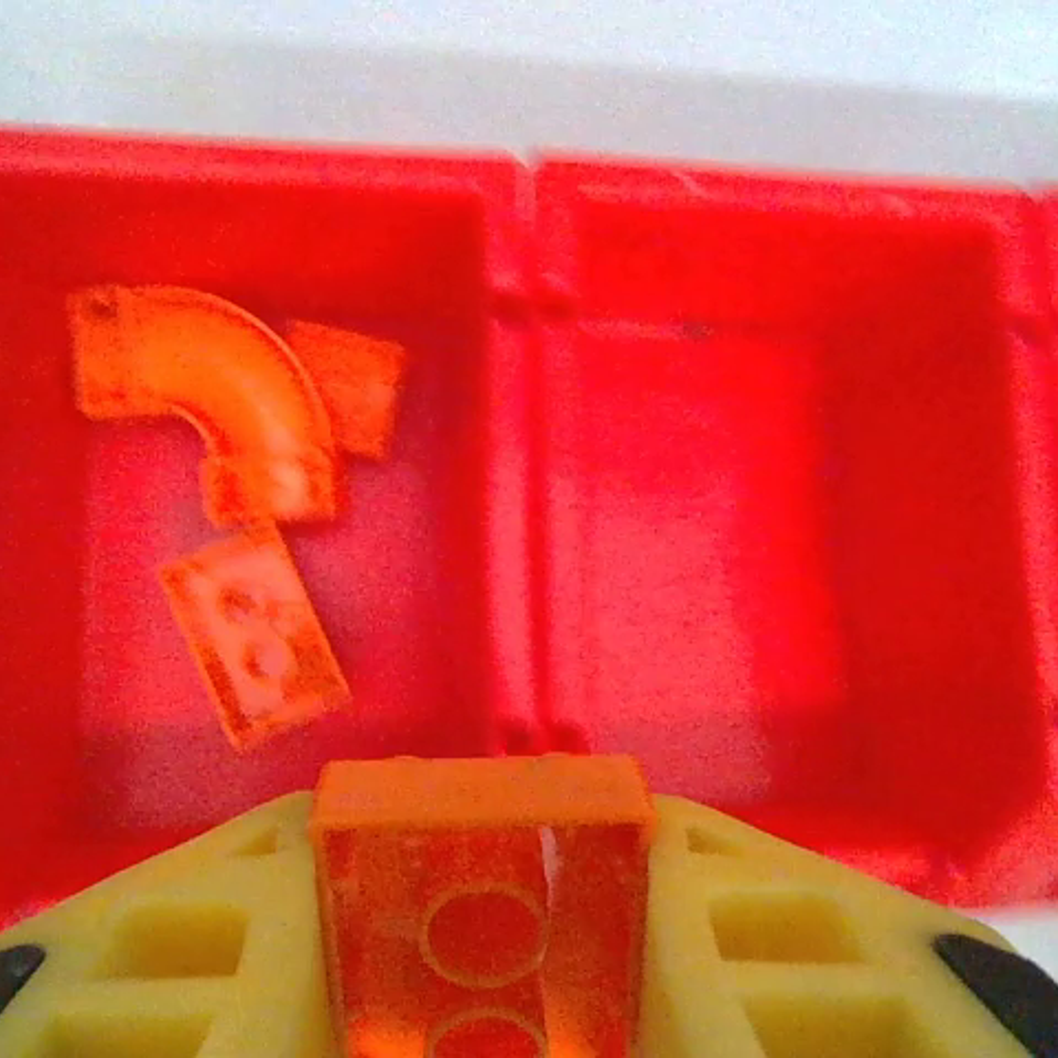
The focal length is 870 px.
Identify whichever of the orange arch @ (219,397) and the red tray @ (512,441) lies farther from the camera. -> The orange arch.
I'd like the real length of the flat orange brick @ (252,640), please. Give it in mm. Roughly is fine. Write numbers in words. -> Fifty millimetres.
need distance the orange arch @ (219,397) to the flat orange brick @ (252,640)
Give it in mm. Roughly is fine. Write numbers in words. -> Sixty-two millimetres.
What does the flat orange brick @ (252,640) measure across, in mm? Roughly is fine. Write numbers in words. -> Thirty-one millimetres.
What's the depth to the flat orange brick @ (252,640), in mm? Roughly is fine. Write numbers in words. -> Two hundred nineteen millimetres.
